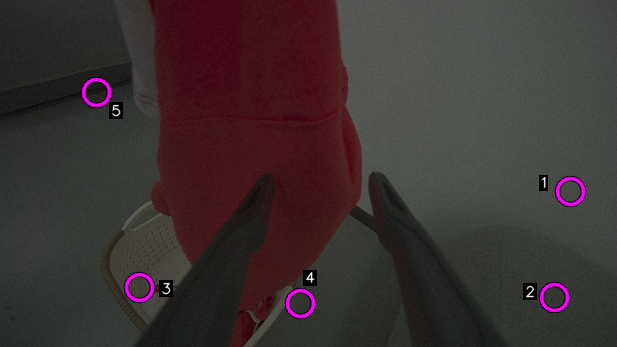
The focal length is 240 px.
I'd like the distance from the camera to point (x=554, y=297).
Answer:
Approx. 10 inches.
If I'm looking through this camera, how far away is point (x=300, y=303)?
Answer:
Approx. 21 inches.
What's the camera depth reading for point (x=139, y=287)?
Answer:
Approx. 17 inches.
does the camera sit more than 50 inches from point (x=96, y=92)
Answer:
Nope.
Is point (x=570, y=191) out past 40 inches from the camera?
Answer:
Nope.
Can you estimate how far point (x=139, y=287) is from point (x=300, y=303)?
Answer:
Approx. 13 inches.
